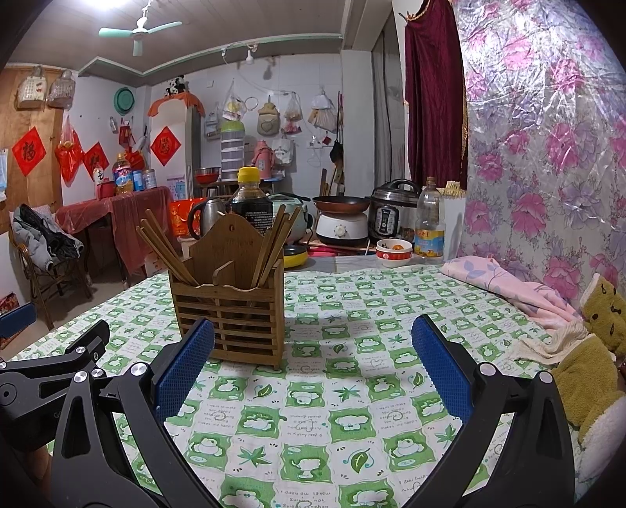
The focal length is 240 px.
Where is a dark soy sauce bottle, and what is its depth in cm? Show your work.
Pixel: (250, 202)
Endpoints: (234, 194), (272, 204)
Size in pixels = √((272 - 234)² + (204 - 194)²) = 39 px
True size ≈ 5.9 cm
Distance from the camera = focal length · true size / size in pixels = 240 · 5.9 / 39 = 36.3 cm
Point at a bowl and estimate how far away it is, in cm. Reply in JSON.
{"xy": [393, 252], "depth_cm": 70.4}
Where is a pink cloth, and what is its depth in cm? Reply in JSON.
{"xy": [508, 285], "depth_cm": 41.3}
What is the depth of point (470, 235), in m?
0.663
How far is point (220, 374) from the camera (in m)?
0.268
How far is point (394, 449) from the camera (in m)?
0.157
